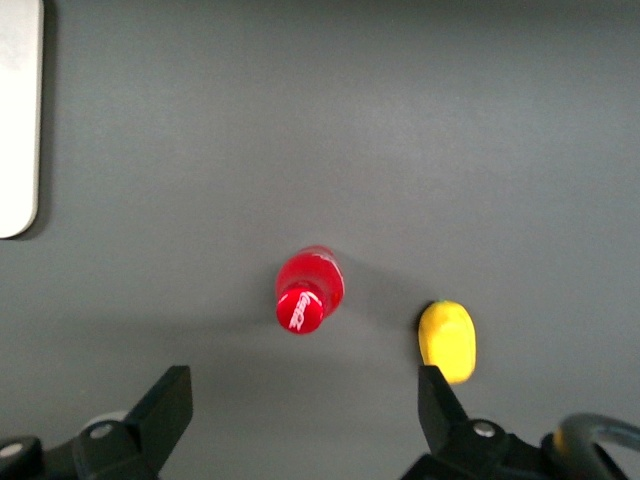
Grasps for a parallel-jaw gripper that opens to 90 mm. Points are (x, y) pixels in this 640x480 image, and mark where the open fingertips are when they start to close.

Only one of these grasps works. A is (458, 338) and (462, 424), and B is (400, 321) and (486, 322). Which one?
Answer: B

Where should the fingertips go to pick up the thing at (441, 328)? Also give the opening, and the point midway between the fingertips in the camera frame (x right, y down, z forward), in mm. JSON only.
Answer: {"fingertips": [[408, 337], [479, 335]], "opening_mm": 71, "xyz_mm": [118, 96, 381]}

